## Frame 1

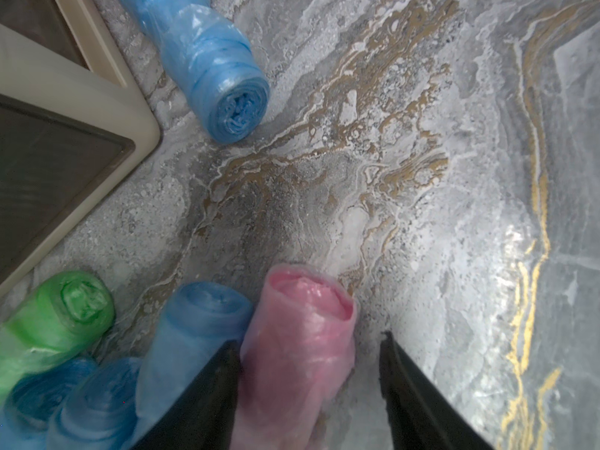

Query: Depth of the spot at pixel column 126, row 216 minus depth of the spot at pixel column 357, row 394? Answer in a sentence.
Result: The spot at pixel column 126, row 216 is farther from the camera than the spot at pixel column 357, row 394 by 4.1 centimetres.
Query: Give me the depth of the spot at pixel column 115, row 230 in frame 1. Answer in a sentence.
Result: The range from the camera to the spot at pixel column 115, row 230 in frame 1 is 16.0 centimetres.
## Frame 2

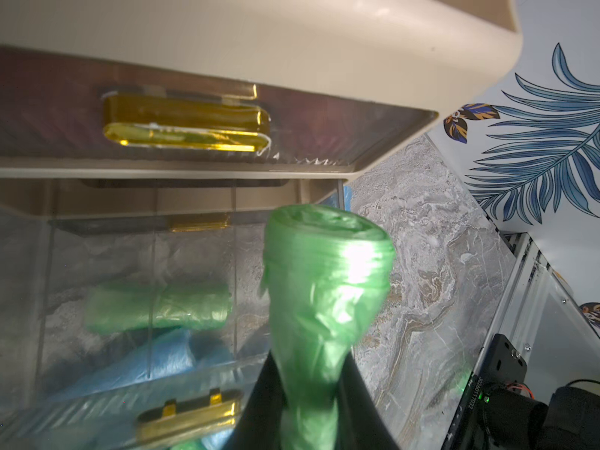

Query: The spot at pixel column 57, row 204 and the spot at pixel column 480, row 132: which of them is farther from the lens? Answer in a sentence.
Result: Depth comparison of the spot at pixel column 57, row 204 and the spot at pixel column 480, row 132: the farther is the spot at pixel column 480, row 132.
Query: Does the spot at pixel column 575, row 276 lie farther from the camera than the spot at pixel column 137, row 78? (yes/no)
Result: yes
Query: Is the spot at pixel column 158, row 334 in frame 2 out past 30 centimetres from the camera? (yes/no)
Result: no
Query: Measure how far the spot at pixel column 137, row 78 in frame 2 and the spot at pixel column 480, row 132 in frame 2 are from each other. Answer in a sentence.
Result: Measured in 3D, the distance from the spot at pixel column 137, row 78 in frame 2 to the spot at pixel column 480, row 132 in frame 2 is 52.7 centimetres.
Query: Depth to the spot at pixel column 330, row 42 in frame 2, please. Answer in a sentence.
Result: From where the picture was taken, the spot at pixel column 330, row 42 in frame 2 is about 6.0 centimetres away.
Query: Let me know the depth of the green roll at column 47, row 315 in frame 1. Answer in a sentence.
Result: Measured from the camera, the green roll at column 47, row 315 in frame 1 is 13.0 centimetres away.
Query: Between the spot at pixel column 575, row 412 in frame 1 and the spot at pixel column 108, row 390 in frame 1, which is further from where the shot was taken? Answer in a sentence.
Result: From the camera's viewpoint, the farther of the spot at pixel column 108, row 390 in frame 1 and the spot at pixel column 575, row 412 in frame 1 is the spot at pixel column 108, row 390 in frame 1.
